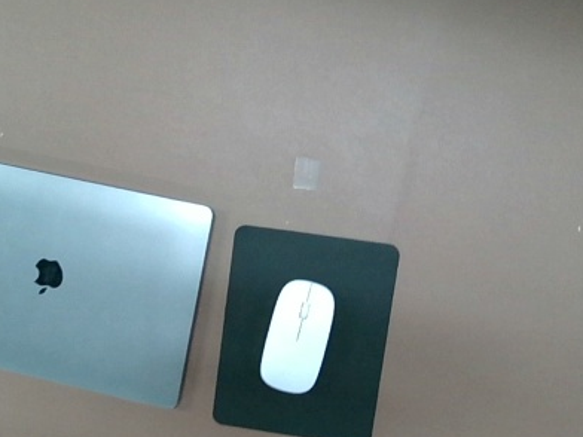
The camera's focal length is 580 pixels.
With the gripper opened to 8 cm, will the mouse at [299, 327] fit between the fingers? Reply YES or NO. YES
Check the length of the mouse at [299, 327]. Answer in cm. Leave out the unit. 11.5
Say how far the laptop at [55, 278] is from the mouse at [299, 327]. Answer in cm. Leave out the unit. 25.1
